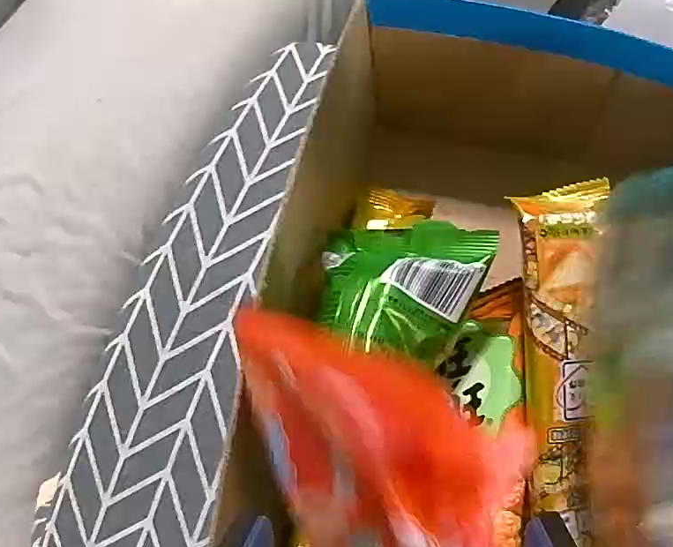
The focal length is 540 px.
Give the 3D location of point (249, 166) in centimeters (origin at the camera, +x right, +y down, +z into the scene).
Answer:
(-5.5, -6.8, 33.2)

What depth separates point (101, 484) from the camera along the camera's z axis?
263mm

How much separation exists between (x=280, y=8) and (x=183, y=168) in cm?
33.0

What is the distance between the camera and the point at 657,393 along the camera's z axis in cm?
16.6

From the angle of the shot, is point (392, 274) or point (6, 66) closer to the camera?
point (392, 274)

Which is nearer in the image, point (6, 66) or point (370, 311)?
point (370, 311)

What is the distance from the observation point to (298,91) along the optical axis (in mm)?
354

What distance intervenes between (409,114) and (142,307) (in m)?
0.19

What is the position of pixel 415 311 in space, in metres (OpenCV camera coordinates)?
(0.029, 0.014, 0.200)

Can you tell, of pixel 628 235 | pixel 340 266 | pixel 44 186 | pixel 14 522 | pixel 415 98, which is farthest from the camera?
pixel 44 186

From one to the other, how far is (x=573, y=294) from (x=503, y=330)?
0.113 ft

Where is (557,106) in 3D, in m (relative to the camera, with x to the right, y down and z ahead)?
(0.114, -0.095, 0.266)

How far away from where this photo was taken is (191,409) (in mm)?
276

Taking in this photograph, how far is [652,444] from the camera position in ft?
0.54

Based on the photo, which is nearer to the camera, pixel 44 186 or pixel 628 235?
pixel 628 235

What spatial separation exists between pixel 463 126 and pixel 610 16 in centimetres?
41.1

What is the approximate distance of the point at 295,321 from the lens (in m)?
0.21

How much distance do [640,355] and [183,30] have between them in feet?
2.67

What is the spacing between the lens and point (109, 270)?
2.096ft

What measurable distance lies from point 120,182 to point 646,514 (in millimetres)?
687

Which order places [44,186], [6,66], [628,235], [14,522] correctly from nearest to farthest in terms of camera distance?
1. [628,235]
2. [14,522]
3. [44,186]
4. [6,66]

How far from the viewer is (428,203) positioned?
29.7 cm

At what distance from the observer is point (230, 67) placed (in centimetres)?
75.7
